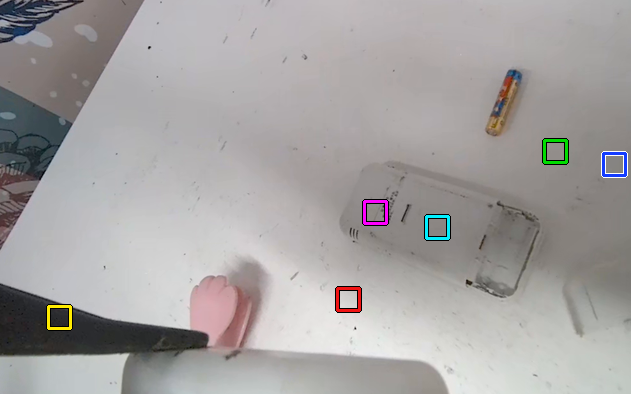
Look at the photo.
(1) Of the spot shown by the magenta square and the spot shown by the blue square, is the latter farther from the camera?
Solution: No
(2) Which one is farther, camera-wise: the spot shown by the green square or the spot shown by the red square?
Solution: The spot shown by the red square
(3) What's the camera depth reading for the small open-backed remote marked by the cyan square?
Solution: 26.1cm
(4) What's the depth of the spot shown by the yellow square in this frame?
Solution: 12.5cm
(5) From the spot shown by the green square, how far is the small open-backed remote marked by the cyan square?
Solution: 8.5cm
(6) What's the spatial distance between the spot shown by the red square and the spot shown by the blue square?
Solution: 18.5cm
